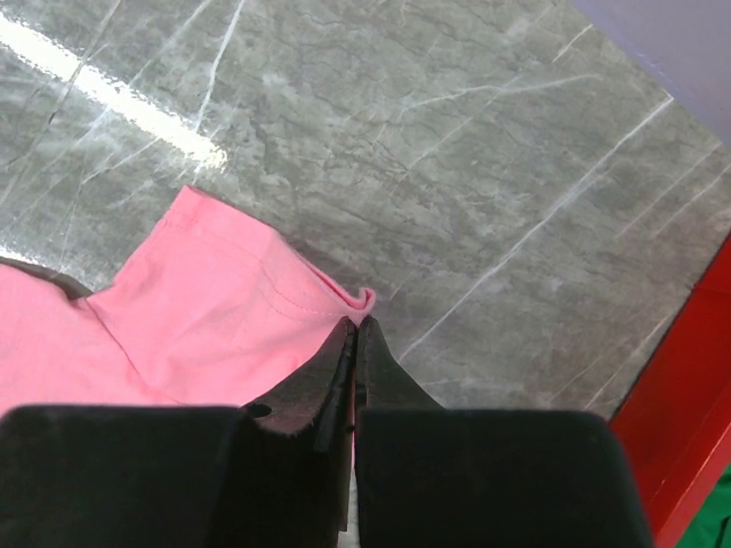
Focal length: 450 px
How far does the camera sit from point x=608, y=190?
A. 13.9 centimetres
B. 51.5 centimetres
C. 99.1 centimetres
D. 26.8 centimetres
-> D. 26.8 centimetres
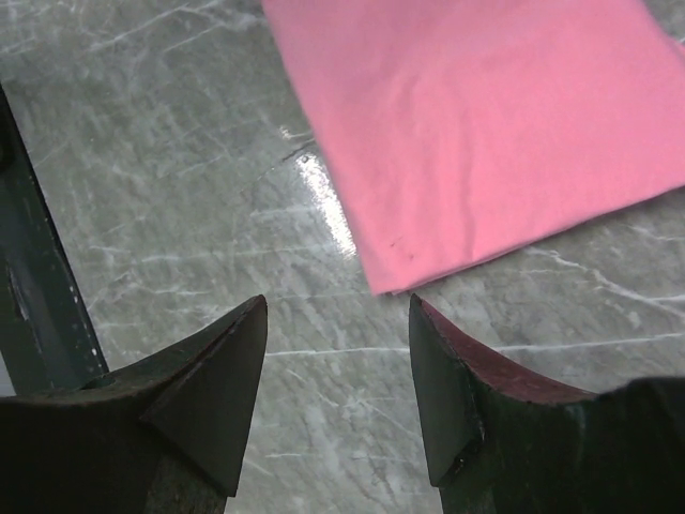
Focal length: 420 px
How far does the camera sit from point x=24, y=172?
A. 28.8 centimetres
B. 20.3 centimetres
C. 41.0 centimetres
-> C. 41.0 centimetres
